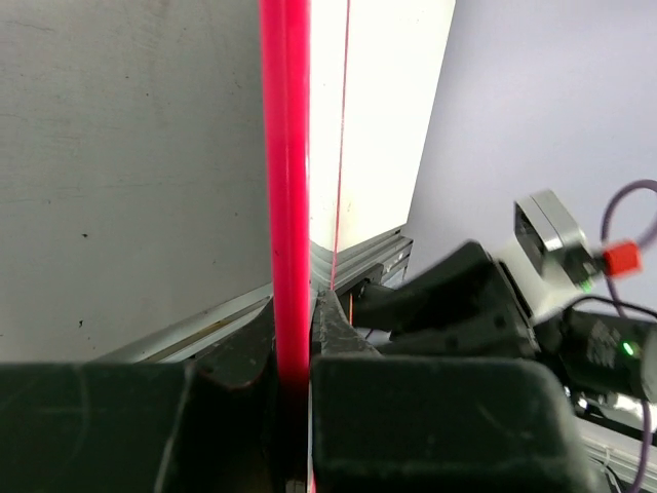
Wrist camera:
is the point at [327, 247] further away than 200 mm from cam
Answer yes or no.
yes
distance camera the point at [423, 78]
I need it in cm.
61.4
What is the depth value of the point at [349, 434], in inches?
1.2
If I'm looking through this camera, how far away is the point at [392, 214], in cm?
66.9
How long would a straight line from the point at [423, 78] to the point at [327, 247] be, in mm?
339
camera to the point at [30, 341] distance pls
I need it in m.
0.178
